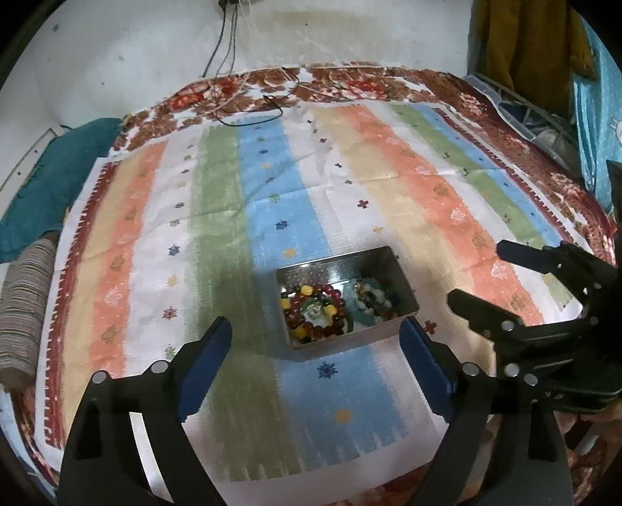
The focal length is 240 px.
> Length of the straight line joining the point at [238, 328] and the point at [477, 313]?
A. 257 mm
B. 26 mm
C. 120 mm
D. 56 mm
A
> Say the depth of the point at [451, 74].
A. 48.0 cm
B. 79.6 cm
B
